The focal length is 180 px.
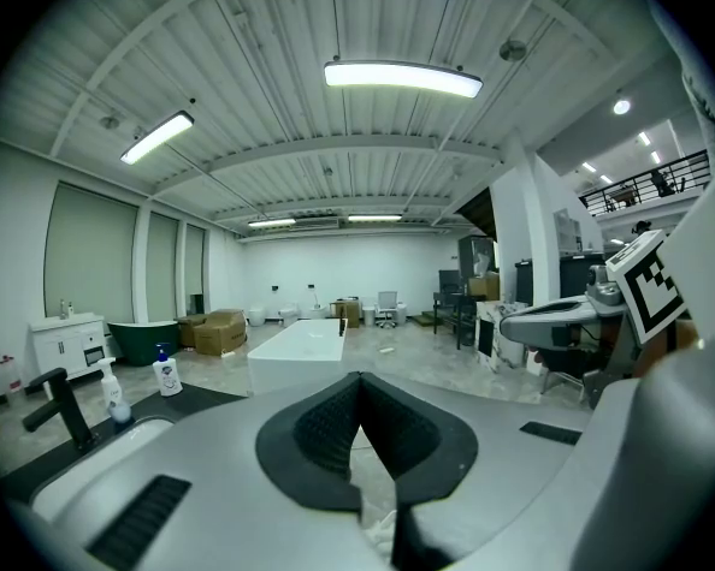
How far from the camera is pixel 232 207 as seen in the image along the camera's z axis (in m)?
3.515

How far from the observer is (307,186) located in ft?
10.280

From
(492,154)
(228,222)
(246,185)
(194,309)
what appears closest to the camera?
(492,154)

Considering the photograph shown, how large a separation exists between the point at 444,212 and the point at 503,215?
5.185ft

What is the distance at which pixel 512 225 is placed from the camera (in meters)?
2.282

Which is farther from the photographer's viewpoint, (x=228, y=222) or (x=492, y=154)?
(x=228, y=222)

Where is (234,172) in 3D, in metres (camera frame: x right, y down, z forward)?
(-1.973, -1.816, 2.320)

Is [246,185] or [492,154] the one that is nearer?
[492,154]

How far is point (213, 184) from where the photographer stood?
8.172 ft

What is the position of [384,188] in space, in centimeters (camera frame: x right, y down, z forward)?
(52.4, -189.5, 328.0)

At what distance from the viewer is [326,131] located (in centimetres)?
179.6

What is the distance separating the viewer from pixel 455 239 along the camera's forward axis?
518.5 cm

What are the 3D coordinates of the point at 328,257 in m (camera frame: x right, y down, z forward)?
(-0.853, -0.804, 5.205)

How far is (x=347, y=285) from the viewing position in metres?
5.218

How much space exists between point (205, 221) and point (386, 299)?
4886 millimetres

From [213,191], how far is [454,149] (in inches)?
160.01

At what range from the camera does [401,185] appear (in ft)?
10.426

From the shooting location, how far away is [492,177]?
223.2cm

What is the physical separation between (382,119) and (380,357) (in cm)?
310.1

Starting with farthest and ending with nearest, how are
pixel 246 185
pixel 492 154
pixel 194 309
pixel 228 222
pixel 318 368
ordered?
pixel 228 222 → pixel 194 309 → pixel 246 185 → pixel 492 154 → pixel 318 368

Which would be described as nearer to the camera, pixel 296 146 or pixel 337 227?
pixel 296 146

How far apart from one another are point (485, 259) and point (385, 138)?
297.0 centimetres

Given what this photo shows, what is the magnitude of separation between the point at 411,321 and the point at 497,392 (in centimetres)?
352.3
